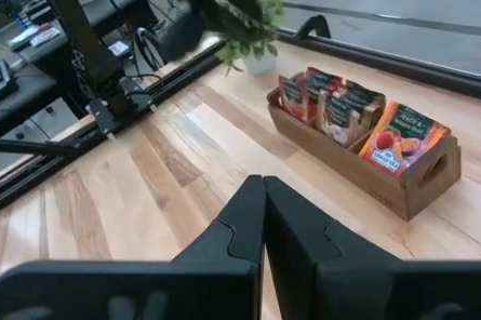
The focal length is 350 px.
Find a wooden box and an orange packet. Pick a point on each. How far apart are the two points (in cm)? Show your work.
Wooden box: at (406, 194), depth ≈ 33.5 cm
Orange packet: at (406, 134), depth ≈ 35.6 cm
Offset across the image ≈ 5.8 cm
Depth offset = 35.6 − 33.5 = 2.1 cm
Distance = √(offset across the image² + depth offset²) = √(5.8² + 2.1²) = 6.2 cm
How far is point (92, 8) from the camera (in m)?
1.202
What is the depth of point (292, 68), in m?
0.671
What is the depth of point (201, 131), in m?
0.630
